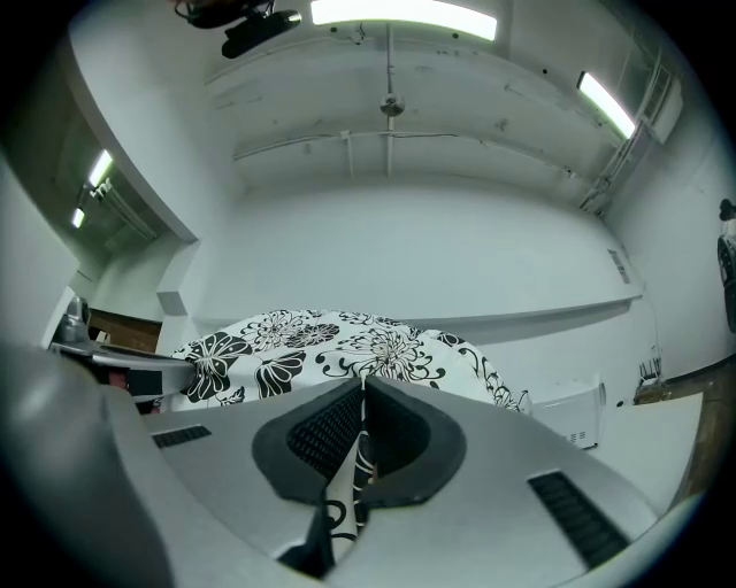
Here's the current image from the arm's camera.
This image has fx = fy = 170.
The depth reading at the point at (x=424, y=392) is 8.2 centimeters.
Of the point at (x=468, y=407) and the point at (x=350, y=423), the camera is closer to the point at (x=468, y=407).
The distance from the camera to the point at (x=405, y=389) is 8.4 centimeters.
